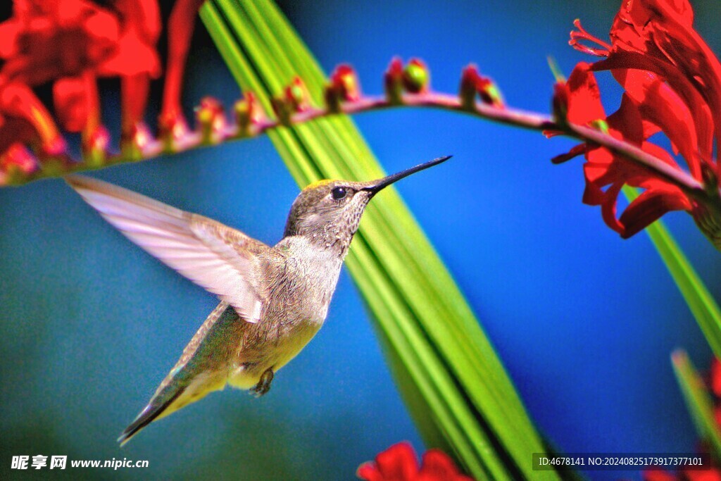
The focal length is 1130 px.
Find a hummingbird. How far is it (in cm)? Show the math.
Location: (241, 279)
Endpoints: (120, 439), (448, 155)
Span in pixels = √((448 - 120)² + (439 - 155)²) = 434 px
Real span ≈ 9.3 cm
Depth = focal length · real span / span in pixels = 1130 · 9.3 / 434 = 24.2 cm
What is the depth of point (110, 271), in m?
0.34
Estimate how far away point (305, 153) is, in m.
0.23
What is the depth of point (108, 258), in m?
0.34
